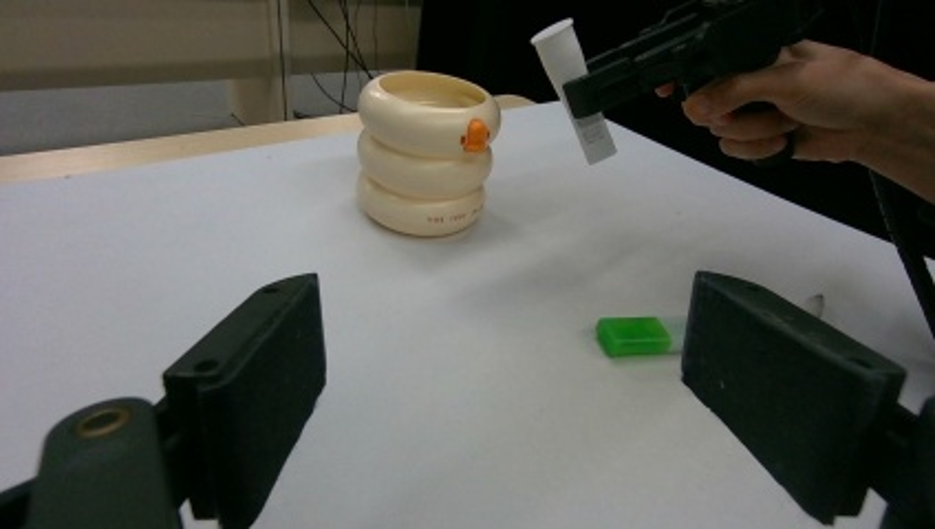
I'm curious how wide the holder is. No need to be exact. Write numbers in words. nine centimetres
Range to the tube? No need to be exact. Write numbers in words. twenty-eight centimetres
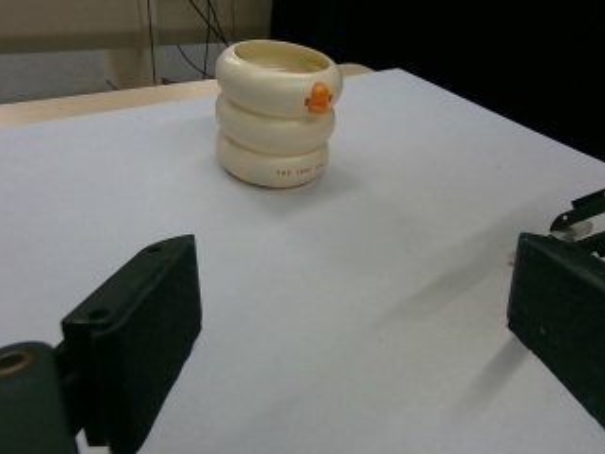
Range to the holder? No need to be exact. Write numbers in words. thirty-one centimetres
